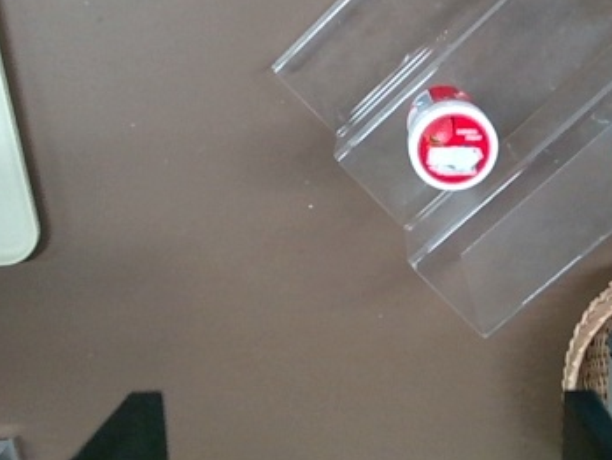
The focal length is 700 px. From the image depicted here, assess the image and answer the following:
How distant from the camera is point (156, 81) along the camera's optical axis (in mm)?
574

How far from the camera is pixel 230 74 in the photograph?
0.56 metres

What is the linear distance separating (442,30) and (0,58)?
347 mm

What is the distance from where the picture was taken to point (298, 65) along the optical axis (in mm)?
553

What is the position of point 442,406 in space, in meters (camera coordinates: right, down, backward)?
(0.128, 0.165, -0.660)

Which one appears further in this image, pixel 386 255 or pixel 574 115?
pixel 386 255

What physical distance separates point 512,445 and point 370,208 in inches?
10.78

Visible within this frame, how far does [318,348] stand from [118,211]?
21.1cm

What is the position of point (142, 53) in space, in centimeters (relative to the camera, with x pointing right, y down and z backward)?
(-12.8, -14.0, -56.6)

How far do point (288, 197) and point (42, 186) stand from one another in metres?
0.20

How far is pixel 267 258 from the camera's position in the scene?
2.042 feet

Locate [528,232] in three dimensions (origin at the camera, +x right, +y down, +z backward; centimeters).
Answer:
(16.8, 0.3, -51.4)

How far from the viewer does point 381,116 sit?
0.55 m

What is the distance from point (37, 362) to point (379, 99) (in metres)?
0.39

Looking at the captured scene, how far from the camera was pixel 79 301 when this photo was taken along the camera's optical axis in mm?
657

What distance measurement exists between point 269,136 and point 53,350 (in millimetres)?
282

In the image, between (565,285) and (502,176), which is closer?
(502,176)

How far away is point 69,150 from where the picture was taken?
1.985ft

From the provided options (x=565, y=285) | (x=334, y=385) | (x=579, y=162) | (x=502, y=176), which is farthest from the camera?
(x=334, y=385)

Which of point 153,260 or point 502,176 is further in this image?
point 153,260

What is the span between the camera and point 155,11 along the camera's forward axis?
55.2 centimetres

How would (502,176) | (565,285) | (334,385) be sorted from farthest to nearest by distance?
(334,385), (565,285), (502,176)

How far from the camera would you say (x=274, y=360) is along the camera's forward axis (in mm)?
659
